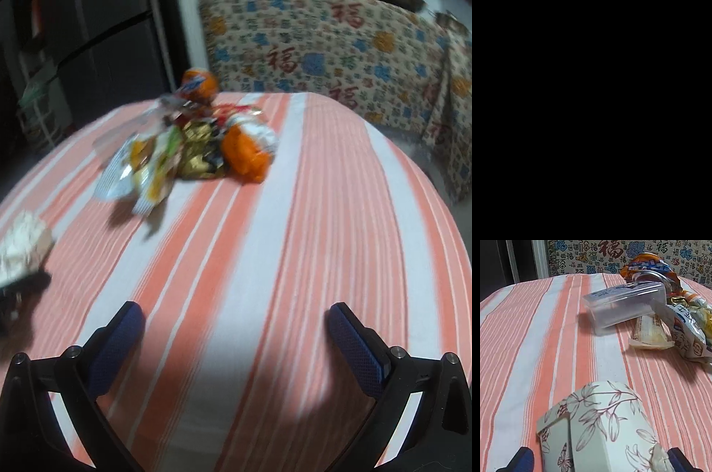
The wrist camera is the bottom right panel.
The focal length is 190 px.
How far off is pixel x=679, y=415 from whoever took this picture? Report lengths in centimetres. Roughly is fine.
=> I'd say 13 centimetres.
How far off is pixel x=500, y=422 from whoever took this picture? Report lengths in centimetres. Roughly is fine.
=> I'd say 12 centimetres.
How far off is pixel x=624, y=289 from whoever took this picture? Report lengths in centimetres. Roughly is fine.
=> I'd say 20 centimetres.
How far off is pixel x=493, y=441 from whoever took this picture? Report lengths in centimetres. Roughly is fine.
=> I'd say 11 centimetres.
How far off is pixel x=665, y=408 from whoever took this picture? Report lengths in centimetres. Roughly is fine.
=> I'd say 13 centimetres.
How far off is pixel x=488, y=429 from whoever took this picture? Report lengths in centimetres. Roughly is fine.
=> I'd say 12 centimetres.
